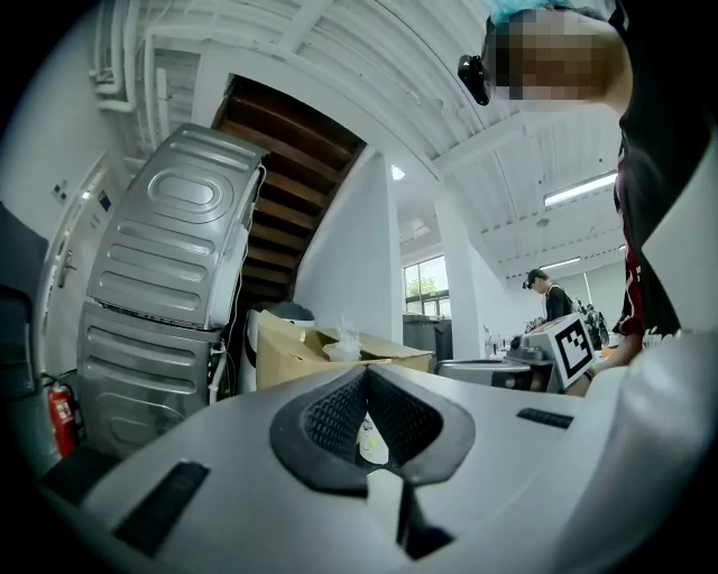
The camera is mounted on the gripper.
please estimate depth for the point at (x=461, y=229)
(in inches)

58.7 in

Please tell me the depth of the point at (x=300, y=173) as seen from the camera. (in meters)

1.335 m

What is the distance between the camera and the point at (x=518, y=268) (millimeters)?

3790 mm

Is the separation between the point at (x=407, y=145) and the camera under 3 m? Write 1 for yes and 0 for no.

1

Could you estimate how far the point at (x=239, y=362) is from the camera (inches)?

42.6 in

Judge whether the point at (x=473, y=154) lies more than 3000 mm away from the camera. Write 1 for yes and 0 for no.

0

